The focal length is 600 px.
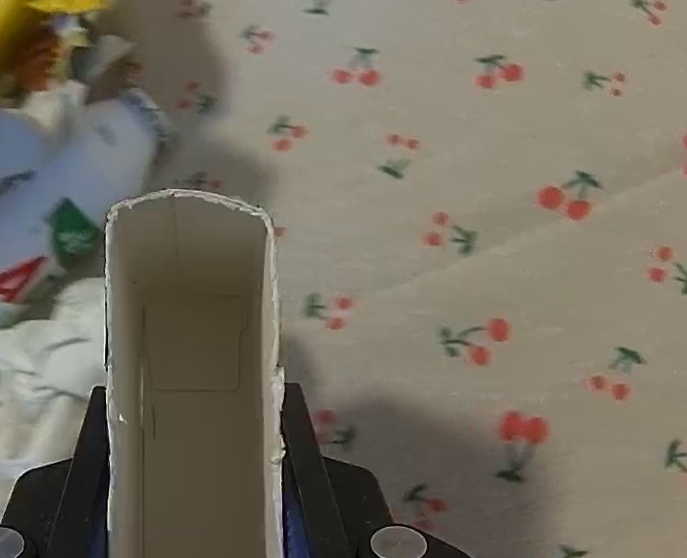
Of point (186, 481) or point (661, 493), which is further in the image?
point (661, 493)

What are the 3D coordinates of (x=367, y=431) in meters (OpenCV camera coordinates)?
(0.007, 0.039, 0.171)

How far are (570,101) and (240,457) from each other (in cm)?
13.7

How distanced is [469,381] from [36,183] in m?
0.131

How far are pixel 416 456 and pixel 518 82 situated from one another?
4.22 inches

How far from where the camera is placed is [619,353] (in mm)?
162

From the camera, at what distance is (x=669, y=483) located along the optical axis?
14.9 cm

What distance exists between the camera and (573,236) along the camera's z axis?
172 millimetres

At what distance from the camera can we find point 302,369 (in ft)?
0.589

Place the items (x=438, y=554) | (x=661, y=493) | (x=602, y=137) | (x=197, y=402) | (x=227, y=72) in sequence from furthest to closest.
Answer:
(x=227, y=72)
(x=602, y=137)
(x=661, y=493)
(x=197, y=402)
(x=438, y=554)

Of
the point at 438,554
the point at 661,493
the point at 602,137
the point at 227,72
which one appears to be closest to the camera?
the point at 438,554

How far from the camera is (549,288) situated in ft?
0.559

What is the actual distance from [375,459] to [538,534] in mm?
47

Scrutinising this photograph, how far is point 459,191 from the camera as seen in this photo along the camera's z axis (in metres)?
0.183

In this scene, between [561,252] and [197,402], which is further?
[561,252]

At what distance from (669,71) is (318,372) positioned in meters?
0.133

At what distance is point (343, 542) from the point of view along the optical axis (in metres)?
0.082

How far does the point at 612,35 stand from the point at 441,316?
0.325 ft

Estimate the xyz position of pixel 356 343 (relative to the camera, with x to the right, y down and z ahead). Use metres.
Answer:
(0.004, 0.017, 0.179)

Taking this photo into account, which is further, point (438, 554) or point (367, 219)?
point (367, 219)

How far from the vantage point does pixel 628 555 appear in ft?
0.483

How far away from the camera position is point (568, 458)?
0.517ft

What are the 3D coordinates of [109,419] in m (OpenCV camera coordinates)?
(-0.033, 0.021, 0.092)
